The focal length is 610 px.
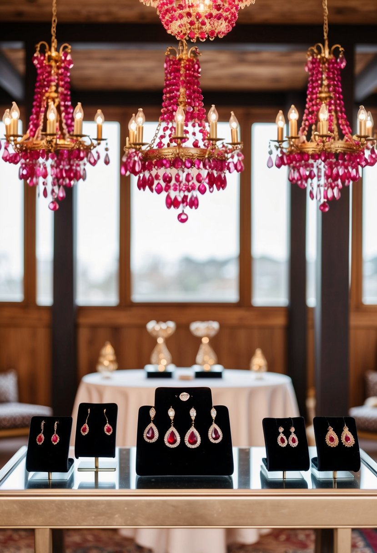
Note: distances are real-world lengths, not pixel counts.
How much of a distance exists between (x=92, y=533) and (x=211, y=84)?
152 inches

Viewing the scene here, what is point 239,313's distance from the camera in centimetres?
569

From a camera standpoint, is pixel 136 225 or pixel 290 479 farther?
pixel 136 225

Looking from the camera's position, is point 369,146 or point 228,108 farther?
point 228,108

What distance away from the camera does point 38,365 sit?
18.7ft

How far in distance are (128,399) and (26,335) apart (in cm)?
221

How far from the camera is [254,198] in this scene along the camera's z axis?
578 cm

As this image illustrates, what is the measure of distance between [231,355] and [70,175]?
11.3 feet

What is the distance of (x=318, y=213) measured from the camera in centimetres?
427

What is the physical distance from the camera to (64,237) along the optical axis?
16.9 feet

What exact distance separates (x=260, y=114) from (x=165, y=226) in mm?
1388

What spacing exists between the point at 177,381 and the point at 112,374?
510mm

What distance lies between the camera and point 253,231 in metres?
5.79

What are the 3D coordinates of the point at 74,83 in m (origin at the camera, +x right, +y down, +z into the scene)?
(-1.02, -1.73, 5.45)

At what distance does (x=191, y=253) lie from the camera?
5.84 metres

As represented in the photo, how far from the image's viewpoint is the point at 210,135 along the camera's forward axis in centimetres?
213

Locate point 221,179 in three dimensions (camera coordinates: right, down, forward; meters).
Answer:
(0.12, -0.36, 2.28)

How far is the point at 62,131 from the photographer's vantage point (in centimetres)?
283

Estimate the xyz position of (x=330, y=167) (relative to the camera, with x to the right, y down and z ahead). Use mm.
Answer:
(572, -439, 2457)

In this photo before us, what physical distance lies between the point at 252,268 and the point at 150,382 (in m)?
2.09

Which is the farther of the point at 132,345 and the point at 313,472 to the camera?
the point at 132,345
